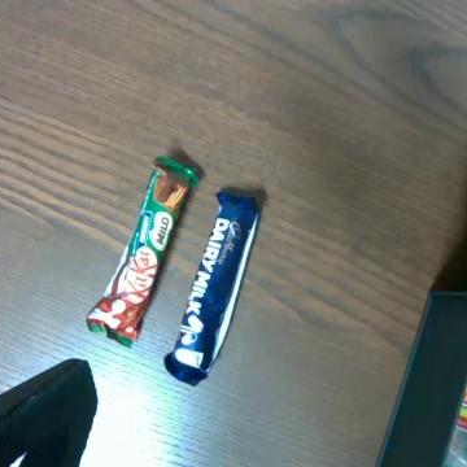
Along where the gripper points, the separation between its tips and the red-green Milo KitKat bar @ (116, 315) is 172 mm.
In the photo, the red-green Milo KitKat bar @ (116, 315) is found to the left of the gripper.
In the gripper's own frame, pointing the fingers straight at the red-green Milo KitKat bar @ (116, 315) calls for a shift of 120 mm to the left and 112 mm down.
